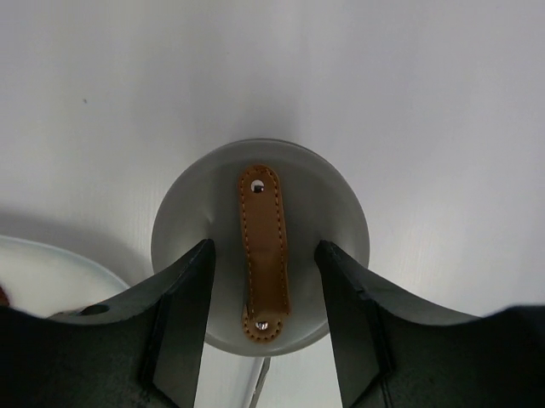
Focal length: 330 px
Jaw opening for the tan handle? 18 millimeters
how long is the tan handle 81 millimeters
